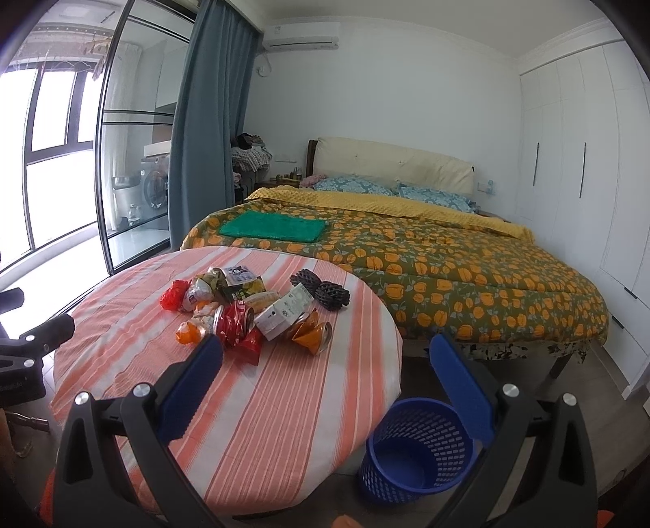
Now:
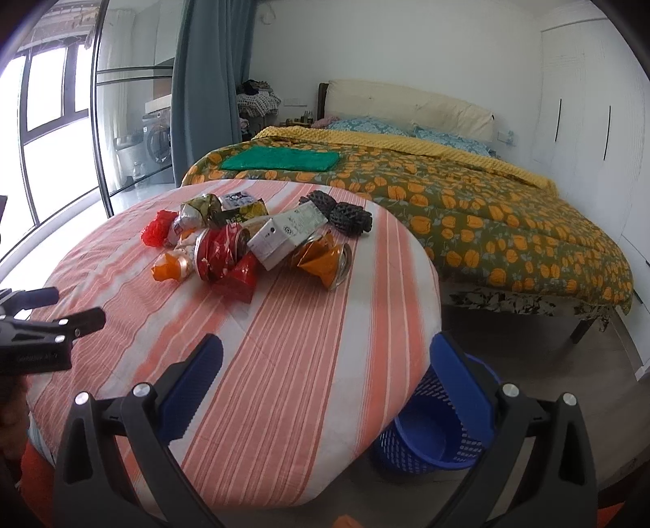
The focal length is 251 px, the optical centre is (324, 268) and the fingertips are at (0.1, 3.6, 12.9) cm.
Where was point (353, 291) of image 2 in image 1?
[332, 357]
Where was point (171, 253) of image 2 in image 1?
[191, 322]
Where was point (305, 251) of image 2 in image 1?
[297, 329]
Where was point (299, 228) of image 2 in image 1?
[292, 310]
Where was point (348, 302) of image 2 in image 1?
[329, 365]
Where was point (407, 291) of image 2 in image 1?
[374, 357]
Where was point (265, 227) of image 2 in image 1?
[267, 310]
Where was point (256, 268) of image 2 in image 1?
[260, 339]
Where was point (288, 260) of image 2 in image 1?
[284, 334]
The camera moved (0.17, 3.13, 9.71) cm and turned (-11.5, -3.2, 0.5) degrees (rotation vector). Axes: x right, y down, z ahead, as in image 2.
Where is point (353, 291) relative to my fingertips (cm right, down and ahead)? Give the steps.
Same point in image 1: (332, 357)
Lens distortion: too large to triangulate
Depth ≈ 27.6 cm
Right of the camera = (x − centre x) × depth ÷ focal length = (353 − 324) × 27.6 ÷ 251 = 3.2 cm
Down from the camera = (y − centre y) × depth ÷ focal length = (291 − 268) × 27.6 ÷ 251 = 2.5 cm
From the fingertips = (right, down, depth) − fingertips = (3.2, 2.5, 27.6) − (0.1, 3.6, 12.9) = (3.1, -1.1, 14.7) cm
Between the fingers? no
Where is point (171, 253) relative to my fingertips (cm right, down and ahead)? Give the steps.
Same point in image 1: (191, 322)
Lens distortion: too large to triangulate
Depth ≈ 26.0 cm
Right of the camera ≈ -18.3 cm
Down from the camera ≈ -1.8 cm
From the fingertips = (right, down, depth) − fingertips = (-18.3, -1.8, 26.0) − (0.1, 3.6, 12.9) = (-18.4, -5.4, 13.1) cm
Between the fingers? no
